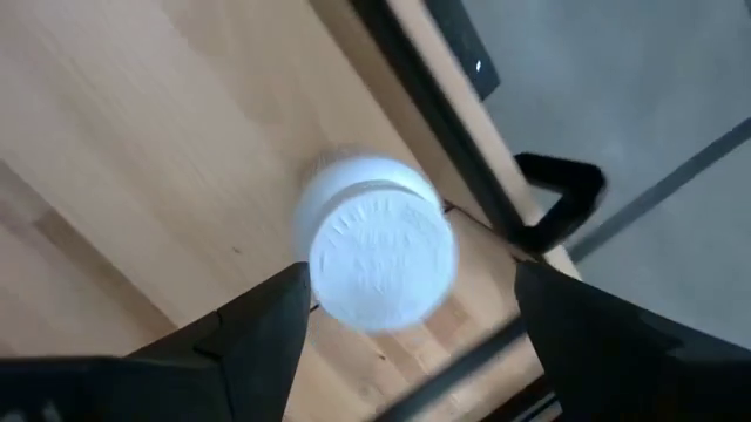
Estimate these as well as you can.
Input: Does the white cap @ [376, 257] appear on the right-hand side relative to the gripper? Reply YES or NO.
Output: NO
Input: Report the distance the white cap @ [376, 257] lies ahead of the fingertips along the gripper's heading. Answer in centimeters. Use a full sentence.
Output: Projected onto the approach axis, the distance from the fingertips to the white cap @ [376, 257] comes to 2.4 cm.
